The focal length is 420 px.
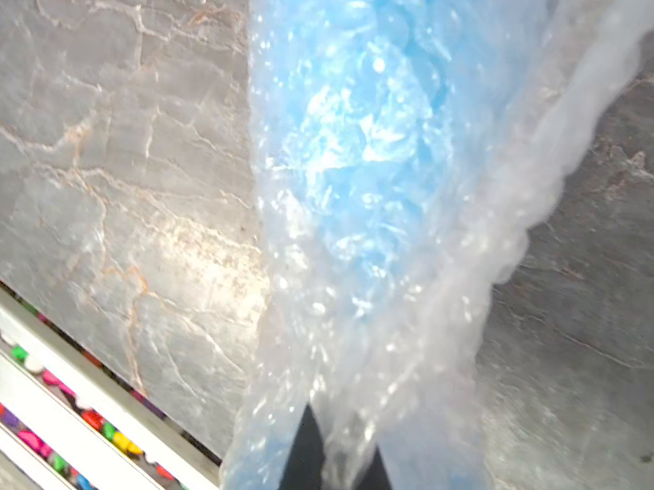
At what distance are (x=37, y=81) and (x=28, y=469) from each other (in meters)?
0.184

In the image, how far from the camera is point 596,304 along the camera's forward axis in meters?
0.173

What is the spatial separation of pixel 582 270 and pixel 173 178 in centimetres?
18.2

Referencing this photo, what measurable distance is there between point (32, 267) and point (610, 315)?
265 mm

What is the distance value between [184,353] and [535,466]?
157 millimetres

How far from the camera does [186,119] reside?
194mm

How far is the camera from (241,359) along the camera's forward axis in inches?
7.88

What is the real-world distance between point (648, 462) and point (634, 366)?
35mm

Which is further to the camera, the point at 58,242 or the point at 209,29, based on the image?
the point at 58,242

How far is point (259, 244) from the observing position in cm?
19.3

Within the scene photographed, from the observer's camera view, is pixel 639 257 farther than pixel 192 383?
No

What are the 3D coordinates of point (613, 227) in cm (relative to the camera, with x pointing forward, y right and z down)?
(16.8, 11.4, -0.7)

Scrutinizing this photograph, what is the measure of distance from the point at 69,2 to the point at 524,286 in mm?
248

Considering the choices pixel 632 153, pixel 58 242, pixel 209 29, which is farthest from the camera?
pixel 58 242

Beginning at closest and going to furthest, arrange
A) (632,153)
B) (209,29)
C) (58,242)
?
(632,153) → (209,29) → (58,242)

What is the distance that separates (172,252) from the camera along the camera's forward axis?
20.1 cm

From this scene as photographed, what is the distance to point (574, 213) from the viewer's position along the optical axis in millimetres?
170

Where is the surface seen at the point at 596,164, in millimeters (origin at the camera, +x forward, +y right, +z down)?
(167, 108, -31)

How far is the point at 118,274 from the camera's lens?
207 millimetres

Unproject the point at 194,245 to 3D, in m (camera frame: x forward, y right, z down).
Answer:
(0.199, -0.062, -0.001)

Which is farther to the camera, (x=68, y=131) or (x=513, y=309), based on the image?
(x=68, y=131)

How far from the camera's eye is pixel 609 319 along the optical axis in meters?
0.173

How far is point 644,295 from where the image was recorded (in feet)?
0.556
